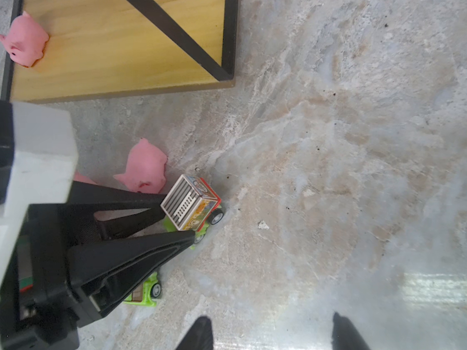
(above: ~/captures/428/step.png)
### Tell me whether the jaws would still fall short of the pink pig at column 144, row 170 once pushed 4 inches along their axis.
yes

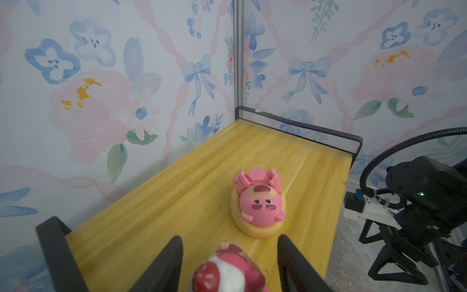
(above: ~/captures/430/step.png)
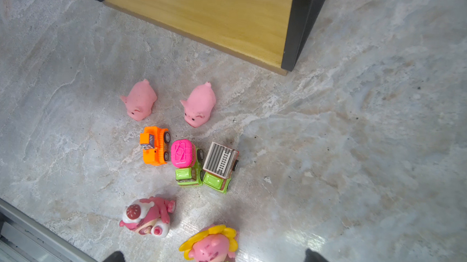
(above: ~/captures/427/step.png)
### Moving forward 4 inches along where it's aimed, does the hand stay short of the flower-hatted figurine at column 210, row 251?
no

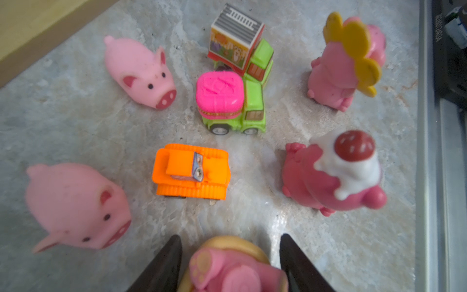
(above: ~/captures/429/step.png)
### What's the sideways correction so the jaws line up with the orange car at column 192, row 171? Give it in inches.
0.7 inches to the left

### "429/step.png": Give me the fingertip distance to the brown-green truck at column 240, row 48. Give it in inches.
4.4 inches

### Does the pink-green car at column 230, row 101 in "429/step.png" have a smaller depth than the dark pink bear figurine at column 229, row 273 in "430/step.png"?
no

